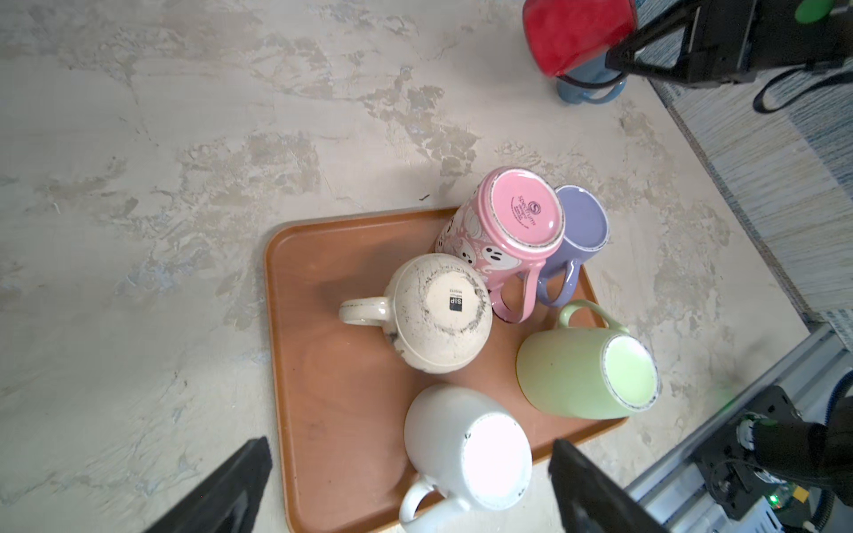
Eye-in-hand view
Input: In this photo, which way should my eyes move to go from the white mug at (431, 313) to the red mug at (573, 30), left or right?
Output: right
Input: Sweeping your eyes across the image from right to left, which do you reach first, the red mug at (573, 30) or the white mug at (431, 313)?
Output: the red mug
